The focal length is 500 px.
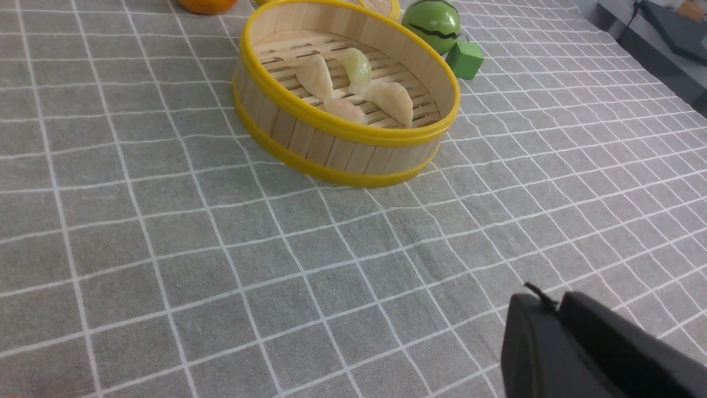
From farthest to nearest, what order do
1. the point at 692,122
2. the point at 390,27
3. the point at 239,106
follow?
the point at 692,122
the point at 390,27
the point at 239,106

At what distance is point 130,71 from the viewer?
469 millimetres

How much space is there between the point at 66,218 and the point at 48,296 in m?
0.06

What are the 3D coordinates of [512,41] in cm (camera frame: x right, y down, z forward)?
(25.0, -26.2, 80.2)

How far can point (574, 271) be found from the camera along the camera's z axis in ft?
1.59

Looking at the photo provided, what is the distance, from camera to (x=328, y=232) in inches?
16.39

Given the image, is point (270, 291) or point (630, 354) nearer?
point (630, 354)

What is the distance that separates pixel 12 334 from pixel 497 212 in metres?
0.41

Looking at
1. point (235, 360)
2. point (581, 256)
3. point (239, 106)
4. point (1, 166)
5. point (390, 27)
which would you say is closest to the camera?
point (235, 360)

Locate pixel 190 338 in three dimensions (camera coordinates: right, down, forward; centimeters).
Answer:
(-10.6, 8.6, 32.2)

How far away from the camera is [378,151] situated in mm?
435

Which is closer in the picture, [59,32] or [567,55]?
[59,32]

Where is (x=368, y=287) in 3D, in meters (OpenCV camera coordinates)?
(0.010, 0.065, 0.392)

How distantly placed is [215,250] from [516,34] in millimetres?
665

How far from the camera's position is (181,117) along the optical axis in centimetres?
45.1

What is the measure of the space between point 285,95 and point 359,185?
0.351 ft

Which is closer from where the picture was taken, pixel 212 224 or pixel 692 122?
pixel 212 224

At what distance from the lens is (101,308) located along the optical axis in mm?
317

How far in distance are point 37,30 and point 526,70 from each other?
618 millimetres

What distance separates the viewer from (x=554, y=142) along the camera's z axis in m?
0.63

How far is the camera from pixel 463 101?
0.63 meters

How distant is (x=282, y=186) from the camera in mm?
434

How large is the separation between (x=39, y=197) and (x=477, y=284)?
344 millimetres
